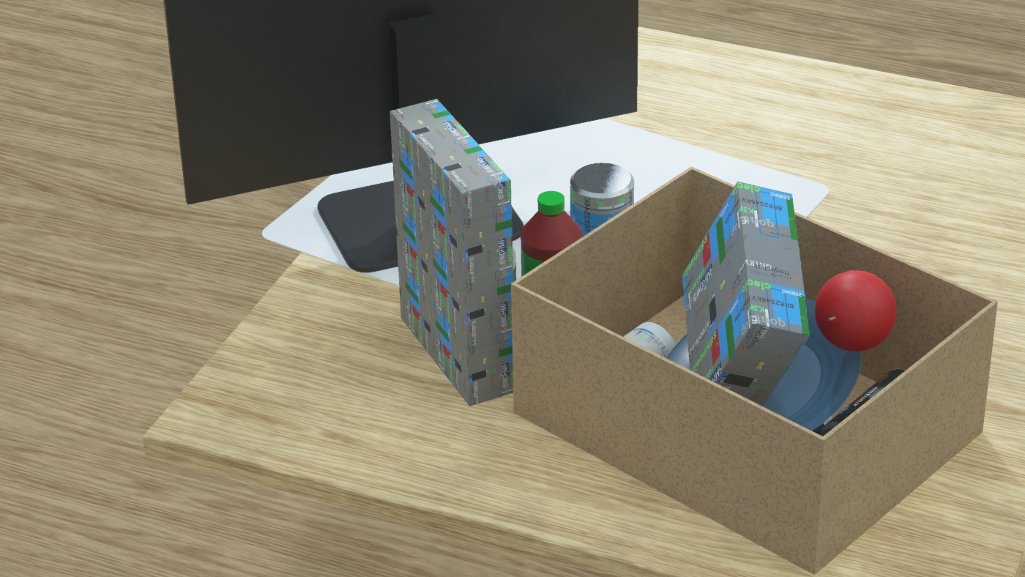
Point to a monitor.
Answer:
(367, 63)

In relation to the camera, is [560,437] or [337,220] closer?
[560,437]

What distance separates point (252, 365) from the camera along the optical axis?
2753 mm

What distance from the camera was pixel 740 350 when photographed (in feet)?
8.104

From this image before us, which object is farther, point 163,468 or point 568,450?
point 163,468

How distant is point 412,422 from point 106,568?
4.300ft

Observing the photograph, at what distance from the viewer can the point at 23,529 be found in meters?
3.912

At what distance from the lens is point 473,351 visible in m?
2.645

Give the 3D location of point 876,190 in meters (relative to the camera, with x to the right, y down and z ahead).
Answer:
(0.444, -0.120, 3.024)

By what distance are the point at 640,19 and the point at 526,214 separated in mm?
2304

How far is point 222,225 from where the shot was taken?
15.132 ft

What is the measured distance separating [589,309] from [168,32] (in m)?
0.553

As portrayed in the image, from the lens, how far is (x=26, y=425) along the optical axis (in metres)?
4.129

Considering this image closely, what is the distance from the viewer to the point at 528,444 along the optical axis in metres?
2.629

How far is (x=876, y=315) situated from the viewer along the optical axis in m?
2.514

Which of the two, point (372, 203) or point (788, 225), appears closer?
point (788, 225)

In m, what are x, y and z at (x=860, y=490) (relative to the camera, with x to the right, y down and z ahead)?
(0.345, 0.200, 2.457)

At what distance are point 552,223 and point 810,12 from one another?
103.20 inches
